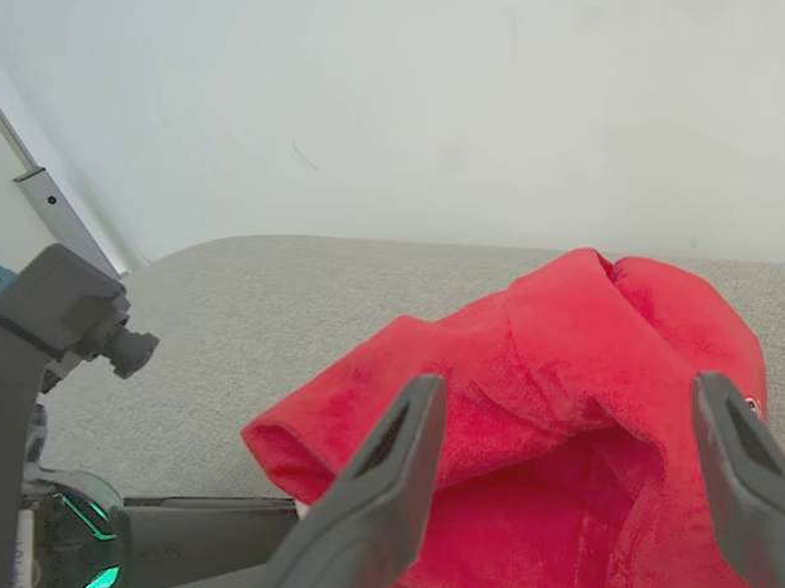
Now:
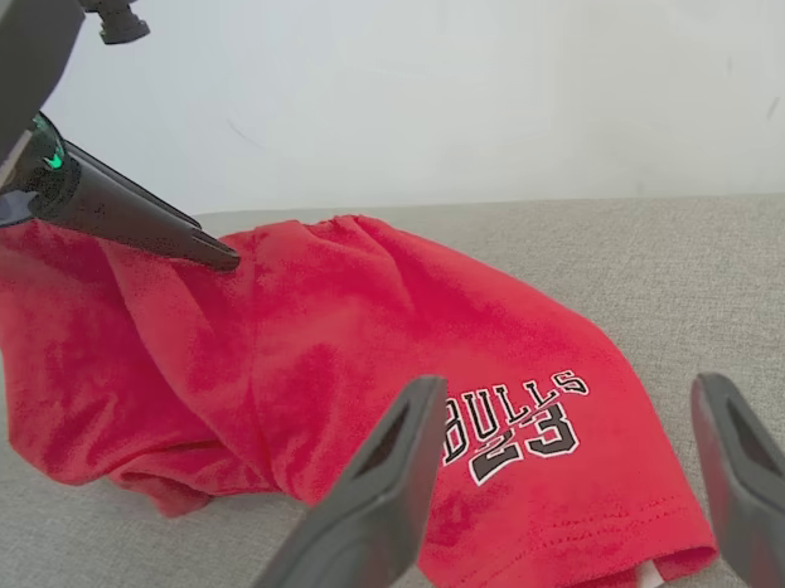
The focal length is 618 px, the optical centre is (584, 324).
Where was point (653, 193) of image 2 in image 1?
[706, 248]
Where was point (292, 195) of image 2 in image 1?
[346, 218]
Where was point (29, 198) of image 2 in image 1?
moved
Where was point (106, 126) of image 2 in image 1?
[172, 136]
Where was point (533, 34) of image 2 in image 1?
[601, 86]
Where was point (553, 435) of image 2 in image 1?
moved
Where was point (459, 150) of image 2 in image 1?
[515, 190]
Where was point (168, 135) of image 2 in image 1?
[231, 150]
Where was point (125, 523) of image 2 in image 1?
hidden
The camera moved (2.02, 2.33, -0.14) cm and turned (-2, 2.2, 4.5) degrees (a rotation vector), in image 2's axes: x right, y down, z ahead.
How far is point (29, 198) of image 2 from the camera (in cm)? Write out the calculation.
Match in image 1: it moved, so can't triangulate
Depth by eye: about 20.7 cm
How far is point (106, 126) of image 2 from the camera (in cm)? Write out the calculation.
Match in image 1: (172, 136)
Lens distortion: too large to triangulate
Depth by eye: about 73.1 cm
